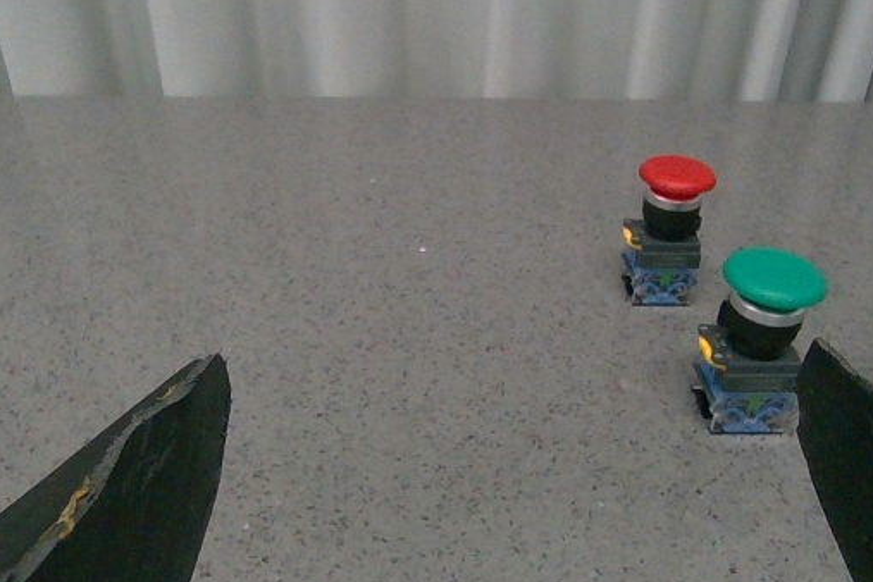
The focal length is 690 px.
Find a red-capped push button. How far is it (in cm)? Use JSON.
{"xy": [674, 178], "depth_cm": 33.7}
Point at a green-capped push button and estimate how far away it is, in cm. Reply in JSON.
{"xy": [773, 278], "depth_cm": 26.1}
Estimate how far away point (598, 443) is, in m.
0.286
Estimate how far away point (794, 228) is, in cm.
45.1
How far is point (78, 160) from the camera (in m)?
0.543
